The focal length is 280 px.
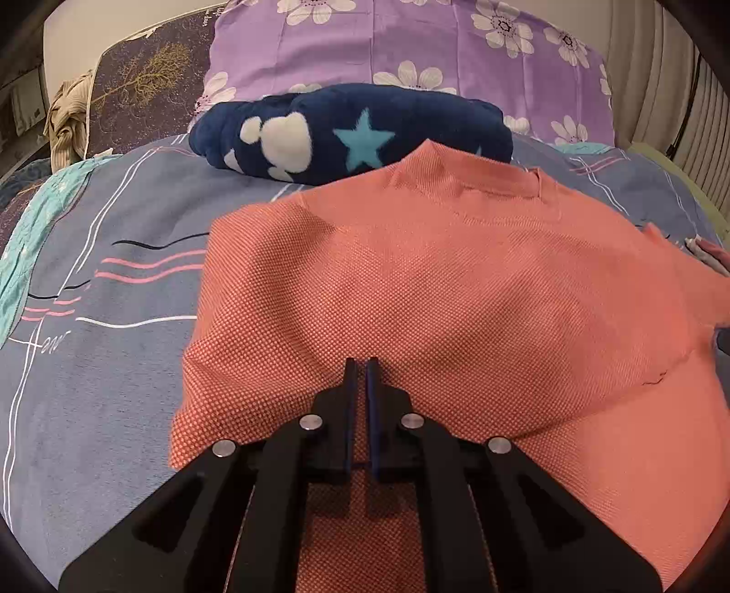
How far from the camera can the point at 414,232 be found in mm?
163

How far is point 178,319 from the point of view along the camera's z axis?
132 mm

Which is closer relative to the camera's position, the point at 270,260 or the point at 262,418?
the point at 262,418

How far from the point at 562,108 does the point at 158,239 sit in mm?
1130

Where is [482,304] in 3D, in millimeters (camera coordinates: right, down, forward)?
(58, 3, 126)

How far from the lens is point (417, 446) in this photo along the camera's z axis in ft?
0.23

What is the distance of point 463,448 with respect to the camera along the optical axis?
72 millimetres

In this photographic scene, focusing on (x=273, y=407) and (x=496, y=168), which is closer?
(x=273, y=407)

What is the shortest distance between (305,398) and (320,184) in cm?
21.3

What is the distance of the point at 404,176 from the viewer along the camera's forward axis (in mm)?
189

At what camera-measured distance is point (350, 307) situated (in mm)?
128

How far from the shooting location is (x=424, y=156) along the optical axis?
7.25 inches

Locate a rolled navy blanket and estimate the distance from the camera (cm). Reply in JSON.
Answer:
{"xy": [356, 132], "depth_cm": 20.5}

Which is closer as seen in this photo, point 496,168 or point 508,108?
point 496,168

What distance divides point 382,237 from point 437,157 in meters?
0.09

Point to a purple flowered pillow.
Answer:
(410, 49)

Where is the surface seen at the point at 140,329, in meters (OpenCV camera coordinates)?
(-0.131, 0.019, 0.127)

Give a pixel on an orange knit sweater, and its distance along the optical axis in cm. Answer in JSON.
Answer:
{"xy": [456, 283], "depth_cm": 13.7}

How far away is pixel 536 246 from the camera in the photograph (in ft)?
0.50

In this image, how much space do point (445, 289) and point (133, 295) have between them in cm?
19.6
